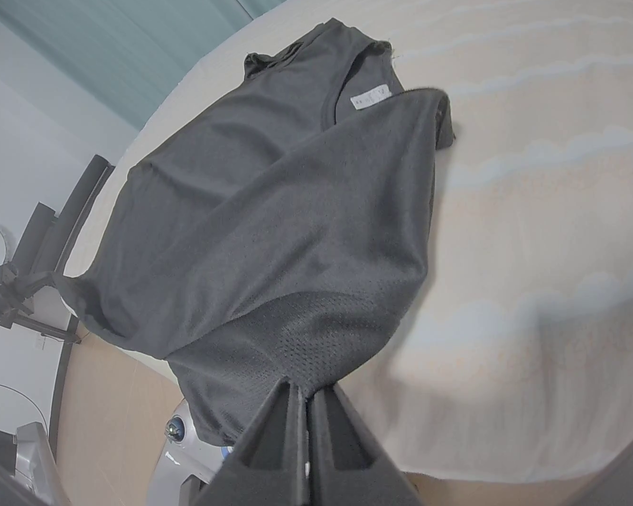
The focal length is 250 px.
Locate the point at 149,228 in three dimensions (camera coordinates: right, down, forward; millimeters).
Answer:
(-215, -31, 276)

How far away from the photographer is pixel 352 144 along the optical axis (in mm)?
135

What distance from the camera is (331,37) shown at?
9.87 inches

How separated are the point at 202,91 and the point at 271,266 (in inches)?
25.76

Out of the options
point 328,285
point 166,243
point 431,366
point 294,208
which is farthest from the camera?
point 166,243

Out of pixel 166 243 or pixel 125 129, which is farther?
pixel 125 129

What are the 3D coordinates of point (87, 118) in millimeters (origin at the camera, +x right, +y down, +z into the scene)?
(-2036, -1210, 1474)

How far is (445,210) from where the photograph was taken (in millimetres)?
119

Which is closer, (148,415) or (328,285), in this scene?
(328,285)

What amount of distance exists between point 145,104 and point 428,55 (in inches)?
97.95

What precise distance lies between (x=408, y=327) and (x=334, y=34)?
346 mm

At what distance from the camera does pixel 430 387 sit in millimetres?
89

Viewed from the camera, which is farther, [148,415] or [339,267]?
[148,415]

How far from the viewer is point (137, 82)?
1.455m

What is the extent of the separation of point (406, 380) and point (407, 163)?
0.326 ft

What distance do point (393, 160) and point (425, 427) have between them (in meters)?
0.124

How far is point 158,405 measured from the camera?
0.759 m

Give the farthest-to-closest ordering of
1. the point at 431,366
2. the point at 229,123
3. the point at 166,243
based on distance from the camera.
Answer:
1. the point at 229,123
2. the point at 166,243
3. the point at 431,366

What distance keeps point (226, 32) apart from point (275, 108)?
1.625 metres

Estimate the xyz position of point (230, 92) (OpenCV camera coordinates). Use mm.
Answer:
(-146, -279, 363)

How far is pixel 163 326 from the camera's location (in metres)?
0.181

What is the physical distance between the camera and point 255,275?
14.7cm

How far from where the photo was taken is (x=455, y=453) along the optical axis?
0.251ft
